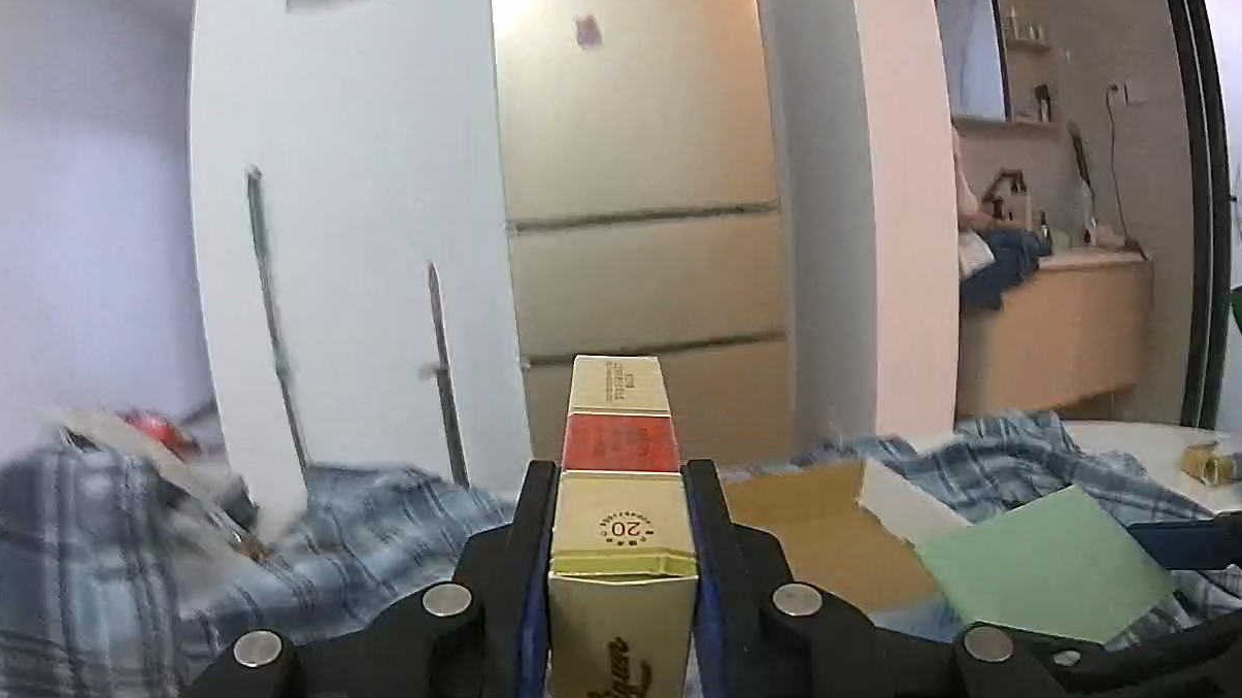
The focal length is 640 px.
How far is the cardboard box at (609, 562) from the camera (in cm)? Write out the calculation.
Real size ≈ 2.2 cm
Edge pixels: (549, 562), (695, 562)
Size in the image = 695 - 549 = 146 px
Distance = focal length · real size / size in the image = 640 · 2.2 / 146 = 9.6 cm
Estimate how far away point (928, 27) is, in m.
1.241
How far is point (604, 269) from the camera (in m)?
1.140
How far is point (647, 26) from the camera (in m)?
1.090
